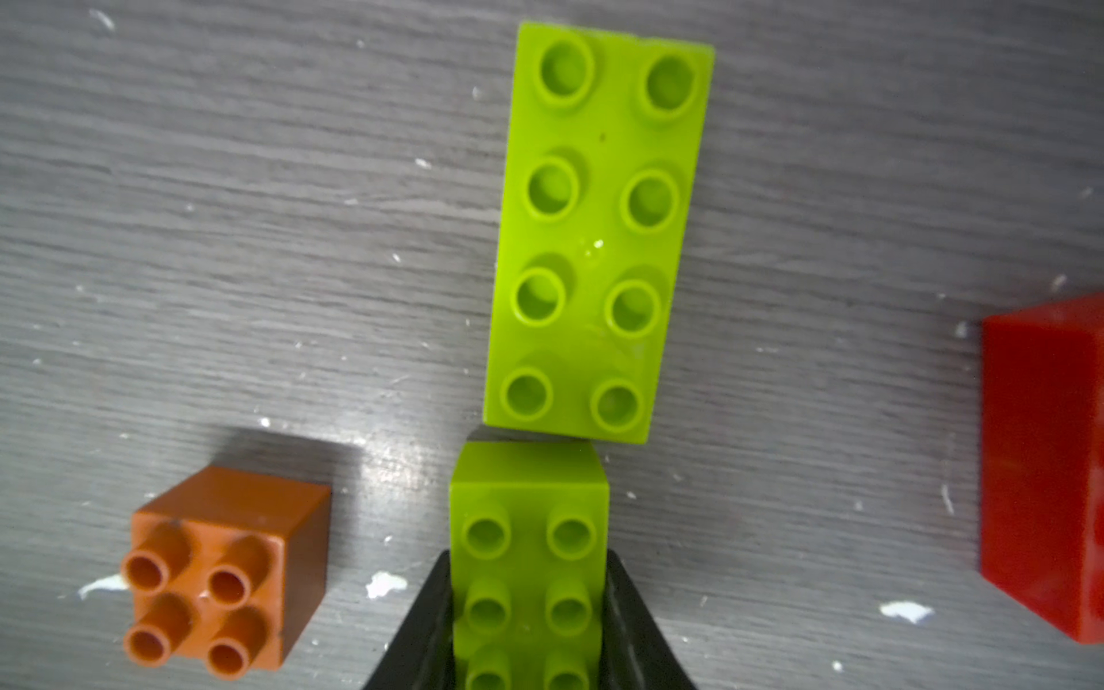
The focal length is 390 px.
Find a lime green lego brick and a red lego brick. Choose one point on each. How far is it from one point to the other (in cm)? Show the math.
Lime green lego brick: pixel (526, 492), depth ≈ 7.4 cm
Red lego brick: pixel (224, 564), depth ≈ 7.6 cm
Difference across the image ≈ 6.1 cm
Depth difference = 7.6 - 7.4 = 0.2 cm
Straight-line distance = √(difference across the image² + depth difference²) = √(6.1² + 0.2²) = 6.1 cm
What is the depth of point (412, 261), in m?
0.086
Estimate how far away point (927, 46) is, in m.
0.075
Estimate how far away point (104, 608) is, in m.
0.105
